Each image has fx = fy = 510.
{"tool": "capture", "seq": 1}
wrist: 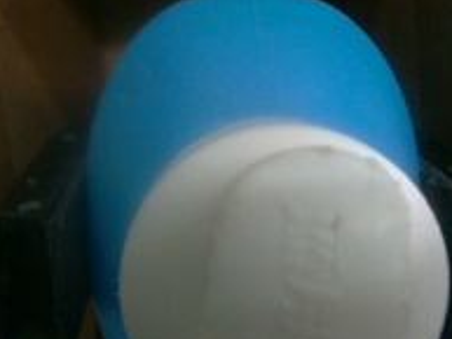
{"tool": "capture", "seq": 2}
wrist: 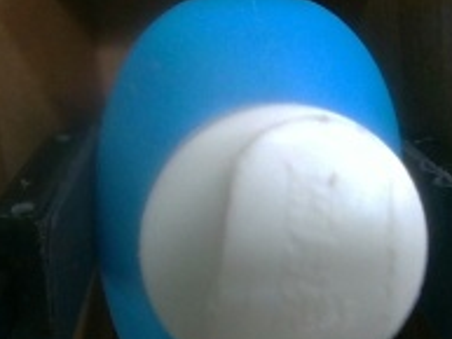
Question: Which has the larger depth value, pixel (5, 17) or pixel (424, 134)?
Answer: pixel (5, 17)

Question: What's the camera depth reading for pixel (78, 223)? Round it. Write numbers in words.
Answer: eight centimetres

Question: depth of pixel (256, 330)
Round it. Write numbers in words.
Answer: six centimetres

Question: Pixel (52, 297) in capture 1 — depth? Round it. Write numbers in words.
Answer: seven centimetres

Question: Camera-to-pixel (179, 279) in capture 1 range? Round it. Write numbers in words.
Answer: six centimetres

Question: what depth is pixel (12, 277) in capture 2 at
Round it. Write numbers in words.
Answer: seven centimetres

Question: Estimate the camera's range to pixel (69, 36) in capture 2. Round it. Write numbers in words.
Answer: eighteen centimetres

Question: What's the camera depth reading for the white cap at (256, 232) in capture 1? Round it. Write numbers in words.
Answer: six centimetres

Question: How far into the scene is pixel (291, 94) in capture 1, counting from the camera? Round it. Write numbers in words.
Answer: seven centimetres

